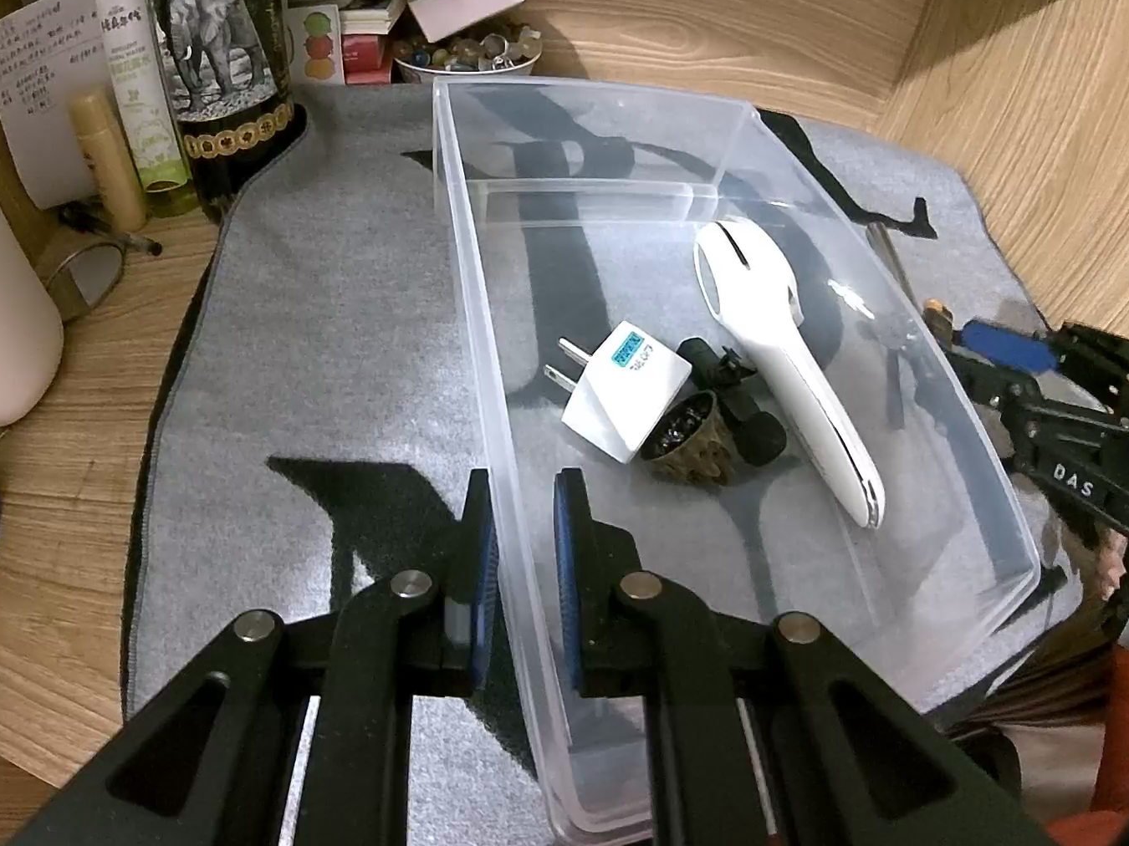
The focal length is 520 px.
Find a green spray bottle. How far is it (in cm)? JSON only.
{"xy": [135, 68], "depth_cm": 18.5}
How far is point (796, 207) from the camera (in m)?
0.207
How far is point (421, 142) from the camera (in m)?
0.293
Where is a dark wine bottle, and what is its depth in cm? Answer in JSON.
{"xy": [223, 43], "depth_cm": 17.5}
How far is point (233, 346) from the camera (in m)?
0.197
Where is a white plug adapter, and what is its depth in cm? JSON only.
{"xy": [629, 394], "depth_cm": 15.6}
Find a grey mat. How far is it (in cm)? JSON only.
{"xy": [332, 318], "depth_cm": 21.1}
